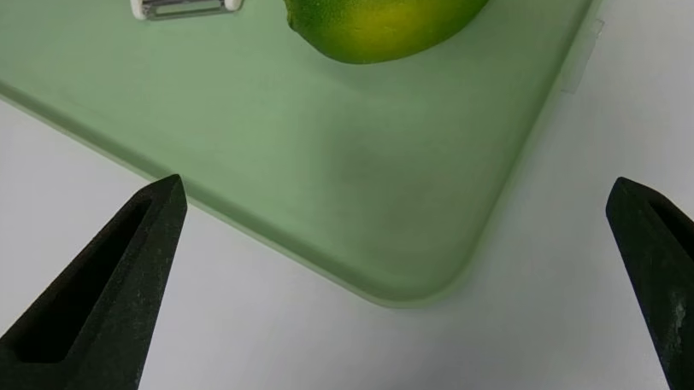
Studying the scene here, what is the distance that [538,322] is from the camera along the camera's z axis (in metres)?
0.215

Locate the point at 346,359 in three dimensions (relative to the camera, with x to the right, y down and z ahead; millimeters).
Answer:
(0, 73, 241)

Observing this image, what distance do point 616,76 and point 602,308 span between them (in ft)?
0.295

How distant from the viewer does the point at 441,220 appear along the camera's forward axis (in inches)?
9.15

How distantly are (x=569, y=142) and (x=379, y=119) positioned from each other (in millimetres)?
79

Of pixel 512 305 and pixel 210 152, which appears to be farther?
pixel 210 152

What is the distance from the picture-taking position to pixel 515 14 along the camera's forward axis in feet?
0.758

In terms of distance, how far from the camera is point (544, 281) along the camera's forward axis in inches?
8.51

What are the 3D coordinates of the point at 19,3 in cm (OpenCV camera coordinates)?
(-19.8, -11.5, 33.8)

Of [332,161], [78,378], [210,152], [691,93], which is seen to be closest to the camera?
[78,378]

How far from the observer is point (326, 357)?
245 mm

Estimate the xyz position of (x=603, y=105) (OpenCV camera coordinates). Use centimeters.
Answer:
(10.0, -3.5, 21.7)

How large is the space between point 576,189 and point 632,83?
1.79 inches

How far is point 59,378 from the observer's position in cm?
7.1

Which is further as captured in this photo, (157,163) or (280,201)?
(157,163)

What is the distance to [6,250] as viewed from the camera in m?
0.323

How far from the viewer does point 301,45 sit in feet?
0.869

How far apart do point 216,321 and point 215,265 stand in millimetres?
27

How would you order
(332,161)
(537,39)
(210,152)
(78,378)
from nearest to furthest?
(78,378), (537,39), (332,161), (210,152)

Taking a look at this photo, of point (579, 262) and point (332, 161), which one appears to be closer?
point (579, 262)

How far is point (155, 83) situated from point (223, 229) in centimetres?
8.8

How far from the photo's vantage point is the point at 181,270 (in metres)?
0.277

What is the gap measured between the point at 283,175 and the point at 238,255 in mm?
45
